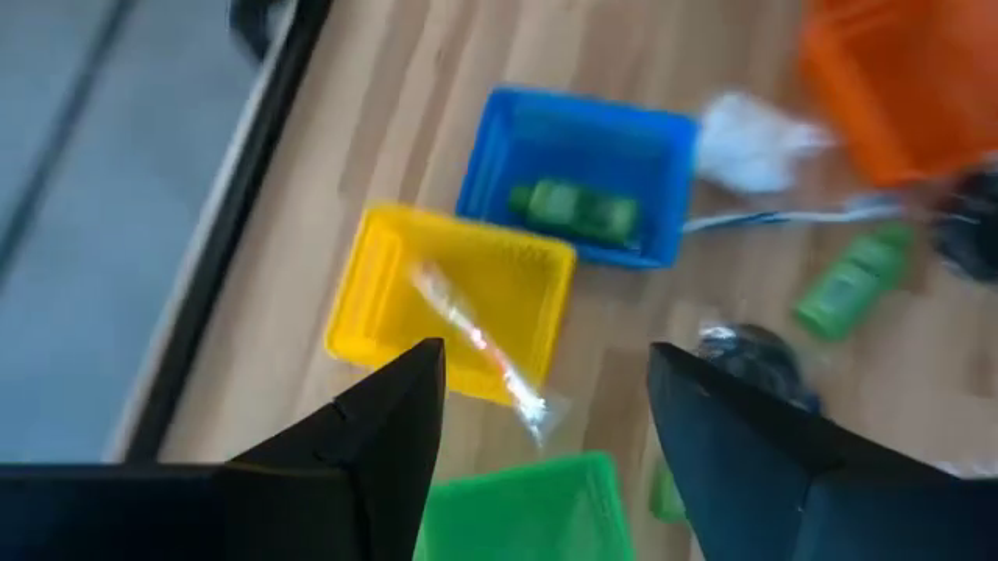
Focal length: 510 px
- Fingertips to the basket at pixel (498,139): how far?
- 32.8 cm
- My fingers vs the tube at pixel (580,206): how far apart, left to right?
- Right: 4.8 cm
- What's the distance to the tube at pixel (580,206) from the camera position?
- 38.6 cm
